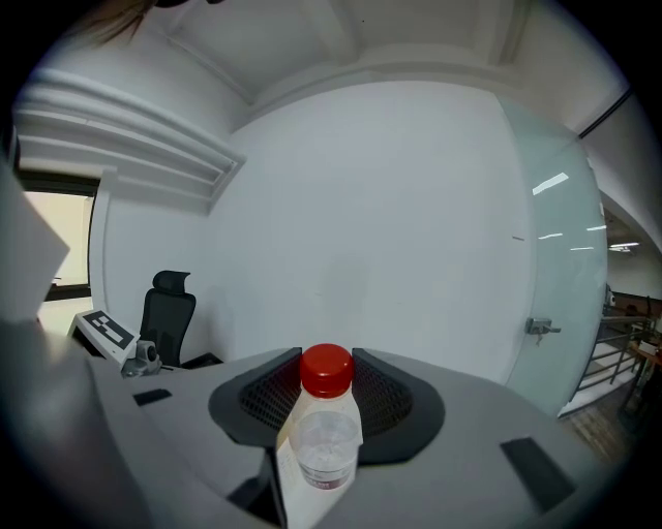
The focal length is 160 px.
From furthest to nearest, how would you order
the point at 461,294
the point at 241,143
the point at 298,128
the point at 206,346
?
the point at 206,346 → the point at 241,143 → the point at 298,128 → the point at 461,294

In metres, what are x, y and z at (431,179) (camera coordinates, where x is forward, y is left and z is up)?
(0.628, -0.507, 0.455)

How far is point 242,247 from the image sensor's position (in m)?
1.07

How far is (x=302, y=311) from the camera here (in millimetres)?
911

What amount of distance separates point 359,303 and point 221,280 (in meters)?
1.14

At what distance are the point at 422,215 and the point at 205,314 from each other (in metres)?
1.98

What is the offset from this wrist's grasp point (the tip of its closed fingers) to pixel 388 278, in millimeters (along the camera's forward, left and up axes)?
(627, -295, 18)

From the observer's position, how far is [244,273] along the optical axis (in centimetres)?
107.4

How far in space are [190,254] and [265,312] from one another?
968 millimetres

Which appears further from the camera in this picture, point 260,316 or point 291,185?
point 260,316

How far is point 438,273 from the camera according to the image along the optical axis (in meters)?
0.65

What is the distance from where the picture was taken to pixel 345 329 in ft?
2.69

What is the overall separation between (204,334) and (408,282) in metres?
1.91

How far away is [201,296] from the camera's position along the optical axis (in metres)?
1.30

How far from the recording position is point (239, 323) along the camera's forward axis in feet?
3.70

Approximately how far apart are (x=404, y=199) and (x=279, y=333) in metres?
1.08

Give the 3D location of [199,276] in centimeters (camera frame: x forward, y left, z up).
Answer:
(127.8, 127.1, -5.0)

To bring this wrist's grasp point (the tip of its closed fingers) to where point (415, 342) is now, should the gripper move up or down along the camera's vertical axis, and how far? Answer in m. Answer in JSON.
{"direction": "down", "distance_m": 0.306}

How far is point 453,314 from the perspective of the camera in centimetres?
62.4

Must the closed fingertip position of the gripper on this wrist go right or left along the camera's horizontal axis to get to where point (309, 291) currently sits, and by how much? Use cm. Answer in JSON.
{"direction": "left", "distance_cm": 10.4}

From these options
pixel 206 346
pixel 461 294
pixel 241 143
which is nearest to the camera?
pixel 461 294

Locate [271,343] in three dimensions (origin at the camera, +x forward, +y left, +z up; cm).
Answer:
(101.5, 40.6, -51.1)

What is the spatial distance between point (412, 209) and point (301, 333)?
0.92 m

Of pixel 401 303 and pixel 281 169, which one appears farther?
pixel 281 169

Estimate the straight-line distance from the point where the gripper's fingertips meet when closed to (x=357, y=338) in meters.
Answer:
0.78

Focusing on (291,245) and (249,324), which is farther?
(249,324)

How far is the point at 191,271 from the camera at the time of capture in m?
1.21
